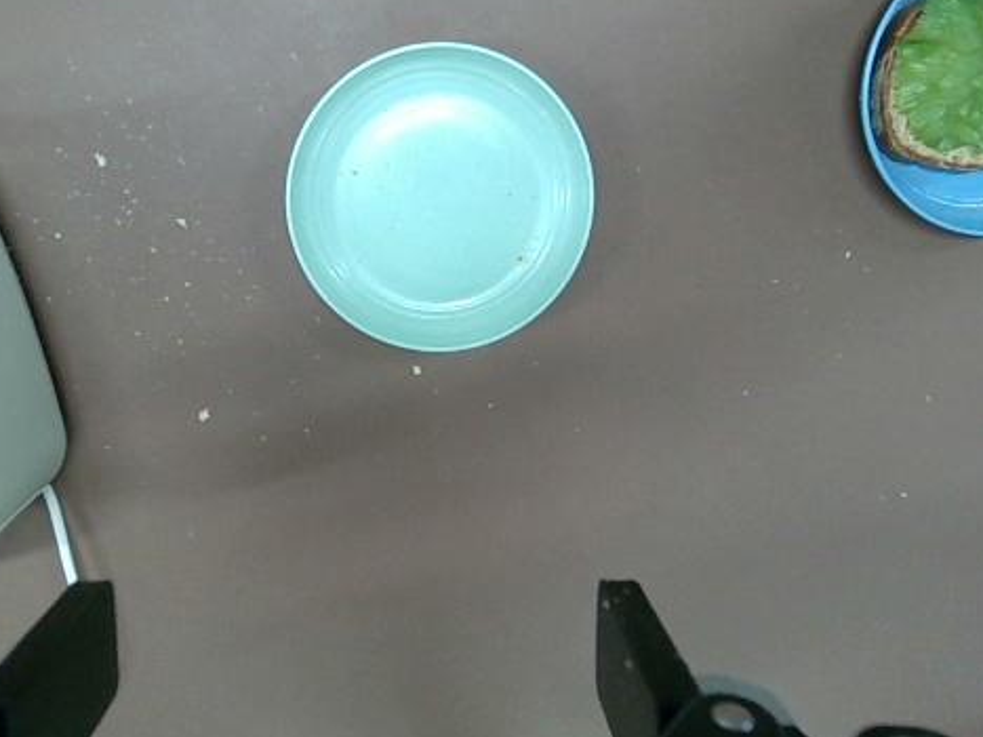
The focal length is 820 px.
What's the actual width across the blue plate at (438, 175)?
~7.8 in
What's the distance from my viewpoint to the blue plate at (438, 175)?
~21.2 in
